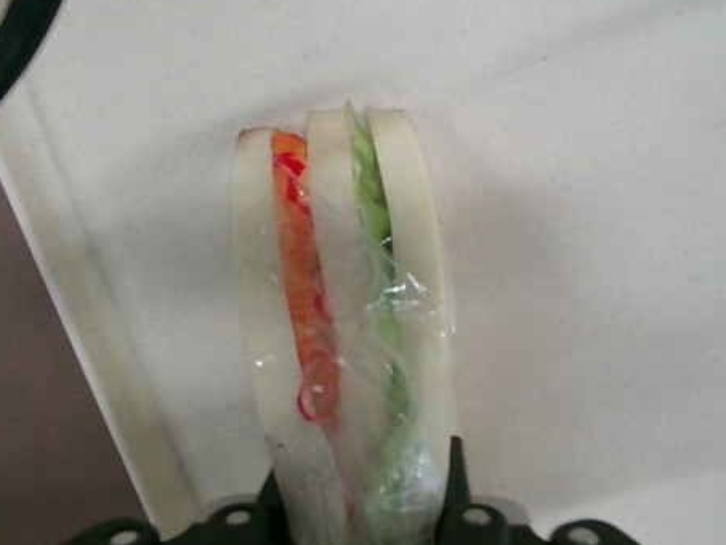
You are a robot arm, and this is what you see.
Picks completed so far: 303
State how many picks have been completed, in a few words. 303 picks
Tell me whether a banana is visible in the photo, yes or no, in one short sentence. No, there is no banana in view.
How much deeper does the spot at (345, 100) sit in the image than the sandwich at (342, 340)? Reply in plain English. The front-to-back separation from the sandwich at (342, 340) back to the spot at (345, 100) is 2.0 inches.
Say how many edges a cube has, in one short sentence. A cube has 12 edges.
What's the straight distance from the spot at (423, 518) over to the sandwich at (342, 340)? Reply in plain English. Measured point to point, the spot at (423, 518) and the sandwich at (342, 340) are 1.5 inches apart.
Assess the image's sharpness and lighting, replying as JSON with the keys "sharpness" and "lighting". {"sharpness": "slightly soft", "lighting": "dim and diffuse"}
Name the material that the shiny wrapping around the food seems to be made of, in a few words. Clear plastic film
